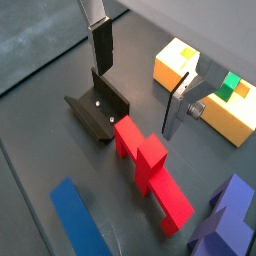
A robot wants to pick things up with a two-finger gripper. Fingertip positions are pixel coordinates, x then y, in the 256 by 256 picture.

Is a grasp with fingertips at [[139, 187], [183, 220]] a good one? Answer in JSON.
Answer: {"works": false, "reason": "slips"}

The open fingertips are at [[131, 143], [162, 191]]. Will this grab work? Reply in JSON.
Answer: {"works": true}

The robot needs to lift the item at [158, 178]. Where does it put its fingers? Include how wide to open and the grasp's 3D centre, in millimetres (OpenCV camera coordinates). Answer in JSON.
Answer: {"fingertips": [[128, 172], [163, 144]], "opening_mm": 68, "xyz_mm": [34, 36, 245]}

